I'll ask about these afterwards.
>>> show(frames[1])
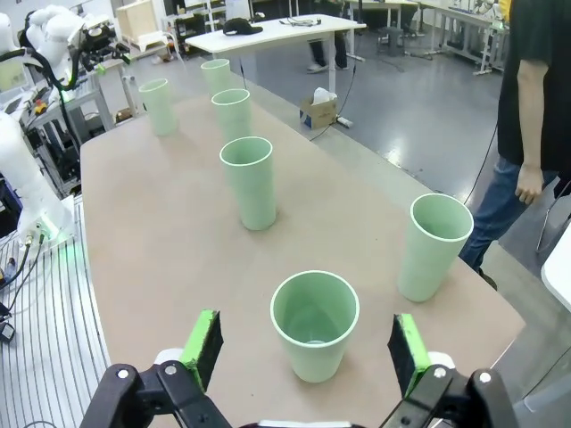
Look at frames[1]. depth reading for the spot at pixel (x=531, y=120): 654 millimetres
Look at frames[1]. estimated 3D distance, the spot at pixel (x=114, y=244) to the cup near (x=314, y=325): 469 millimetres
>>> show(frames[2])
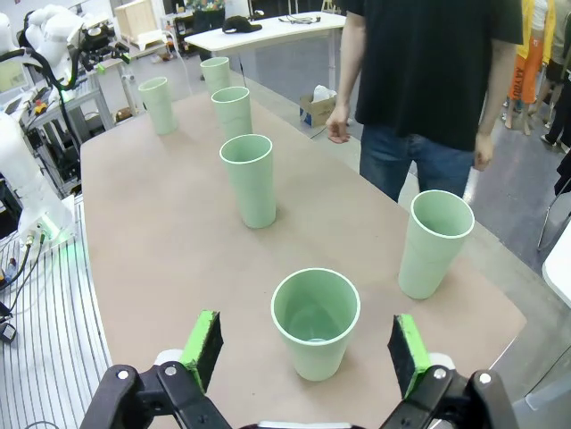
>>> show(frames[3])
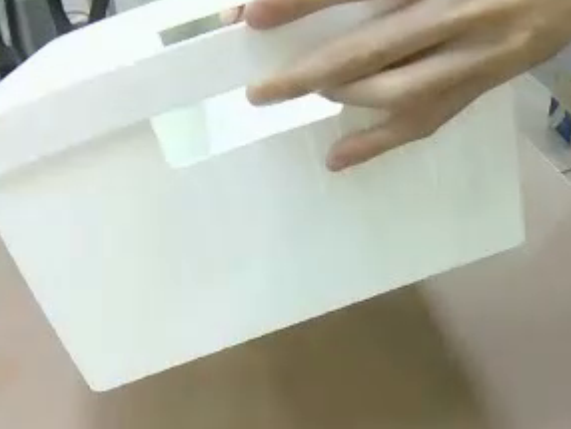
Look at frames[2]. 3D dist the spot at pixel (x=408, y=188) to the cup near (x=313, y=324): 1861 millimetres
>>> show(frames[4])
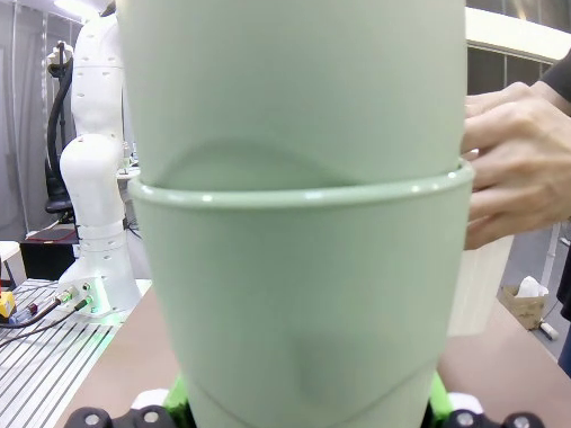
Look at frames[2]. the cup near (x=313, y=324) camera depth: 381 millimetres
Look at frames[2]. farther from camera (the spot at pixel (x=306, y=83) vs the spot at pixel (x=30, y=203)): the spot at pixel (x=306, y=83)
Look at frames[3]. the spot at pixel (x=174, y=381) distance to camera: 542 millimetres
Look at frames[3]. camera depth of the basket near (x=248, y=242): 367 millimetres
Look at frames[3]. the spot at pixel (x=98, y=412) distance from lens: 527 millimetres
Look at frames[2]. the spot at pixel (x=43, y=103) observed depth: 1916 millimetres
